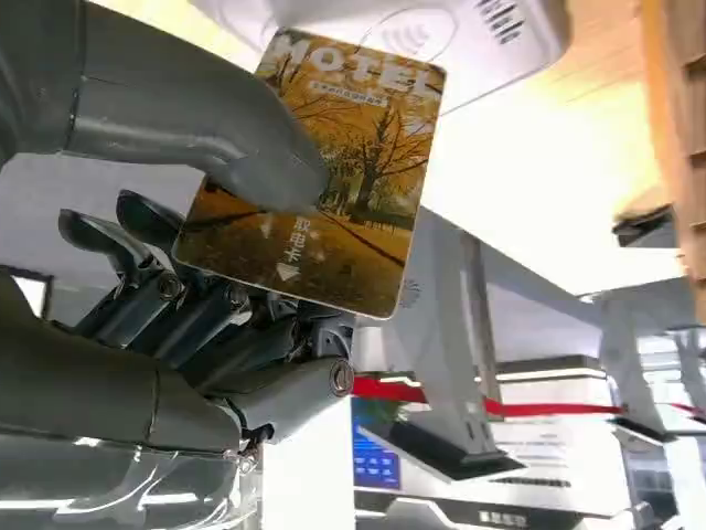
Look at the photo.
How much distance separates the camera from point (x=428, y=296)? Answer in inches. 58.5 inches
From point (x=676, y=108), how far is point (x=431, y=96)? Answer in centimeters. 6.0 centimeters
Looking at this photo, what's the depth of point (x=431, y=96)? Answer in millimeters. 144 millimeters
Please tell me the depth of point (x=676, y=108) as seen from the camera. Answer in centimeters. 12.2 centimeters
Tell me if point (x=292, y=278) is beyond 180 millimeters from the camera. nope
